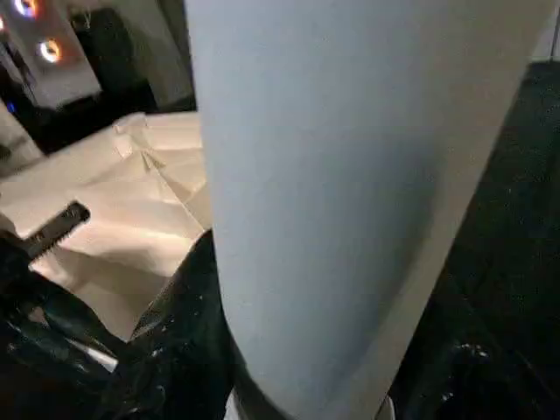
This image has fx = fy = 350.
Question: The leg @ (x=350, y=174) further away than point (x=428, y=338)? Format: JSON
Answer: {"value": false}

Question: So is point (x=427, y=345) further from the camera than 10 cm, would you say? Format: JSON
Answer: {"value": false}

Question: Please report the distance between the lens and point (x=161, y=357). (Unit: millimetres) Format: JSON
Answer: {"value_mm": 58}

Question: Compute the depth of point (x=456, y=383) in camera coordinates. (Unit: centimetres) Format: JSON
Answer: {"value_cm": 6.6}

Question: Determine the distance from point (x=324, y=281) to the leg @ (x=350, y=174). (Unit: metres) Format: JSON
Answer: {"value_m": 0.018}

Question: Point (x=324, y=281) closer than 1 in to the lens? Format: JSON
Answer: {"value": false}

